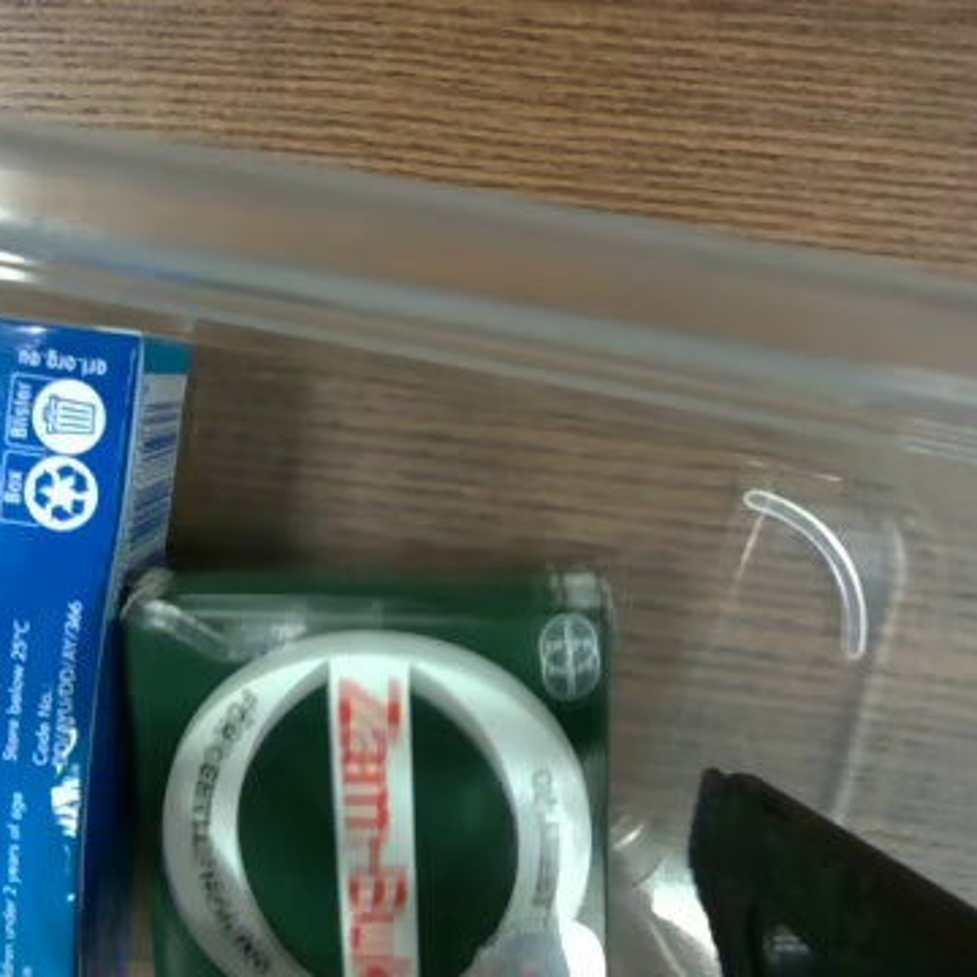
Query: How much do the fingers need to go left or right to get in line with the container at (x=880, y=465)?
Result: 0.079 m to the right
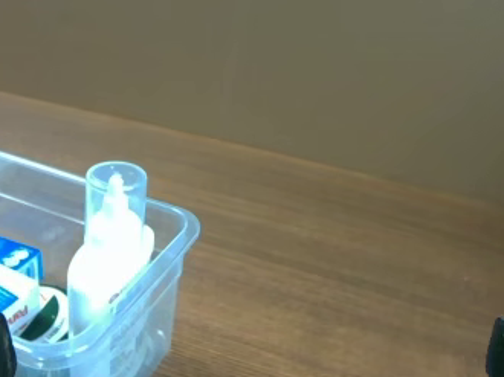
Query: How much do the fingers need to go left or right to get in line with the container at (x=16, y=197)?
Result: 0.180 m to the left
